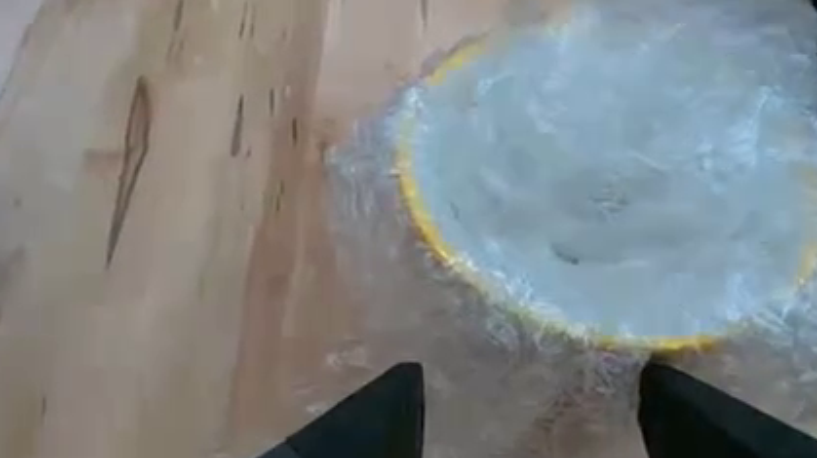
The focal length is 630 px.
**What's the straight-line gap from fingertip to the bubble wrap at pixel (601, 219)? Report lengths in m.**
0.035 metres

